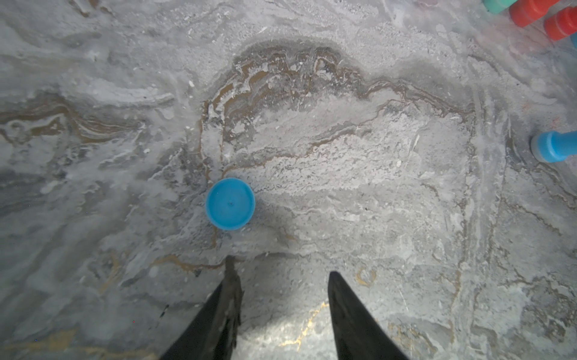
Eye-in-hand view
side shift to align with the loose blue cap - left by 1.2 in
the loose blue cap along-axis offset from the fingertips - 1.2 in
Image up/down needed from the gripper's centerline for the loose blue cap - up
